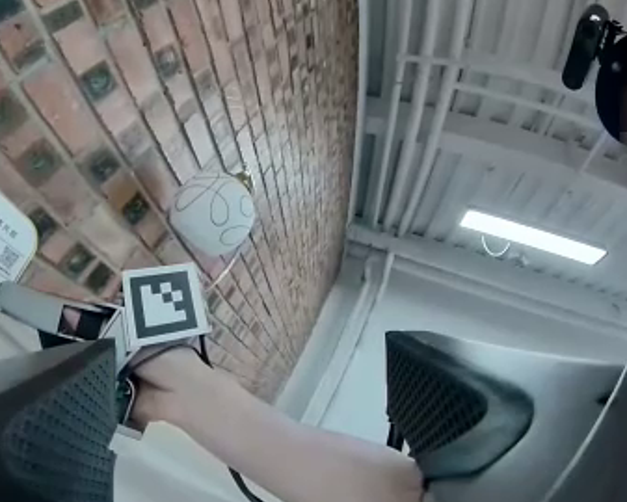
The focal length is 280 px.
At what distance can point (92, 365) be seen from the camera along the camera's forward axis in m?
0.060

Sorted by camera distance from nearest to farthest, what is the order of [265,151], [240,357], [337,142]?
1. [265,151]
2. [240,357]
3. [337,142]

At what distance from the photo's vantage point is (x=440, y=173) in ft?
8.410

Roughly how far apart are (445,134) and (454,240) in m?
1.630

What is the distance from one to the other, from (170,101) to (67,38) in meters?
0.191

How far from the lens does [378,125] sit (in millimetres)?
2043

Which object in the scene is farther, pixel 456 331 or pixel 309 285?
pixel 456 331

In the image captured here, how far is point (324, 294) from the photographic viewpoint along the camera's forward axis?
309.3 cm

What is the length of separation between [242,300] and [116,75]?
812 mm

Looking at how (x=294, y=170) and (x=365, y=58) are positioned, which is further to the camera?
(x=365, y=58)

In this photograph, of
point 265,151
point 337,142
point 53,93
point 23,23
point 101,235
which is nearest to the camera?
point 23,23

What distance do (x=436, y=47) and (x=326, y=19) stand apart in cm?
90.2

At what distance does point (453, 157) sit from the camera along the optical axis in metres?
2.353

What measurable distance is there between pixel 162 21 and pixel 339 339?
301.1cm

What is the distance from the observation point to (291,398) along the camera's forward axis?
2914mm

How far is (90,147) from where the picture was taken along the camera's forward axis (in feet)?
0.896

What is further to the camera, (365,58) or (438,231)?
(438,231)

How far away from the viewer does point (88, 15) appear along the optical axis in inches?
7.33

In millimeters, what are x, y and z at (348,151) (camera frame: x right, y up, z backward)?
(247, 642, -1779)

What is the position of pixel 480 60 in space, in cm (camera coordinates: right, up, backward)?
(107.6, 108.3, -139.2)

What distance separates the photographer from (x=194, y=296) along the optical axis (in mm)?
232

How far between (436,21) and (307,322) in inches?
97.99

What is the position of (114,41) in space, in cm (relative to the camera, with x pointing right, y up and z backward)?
(-24.6, 26.2, -23.5)
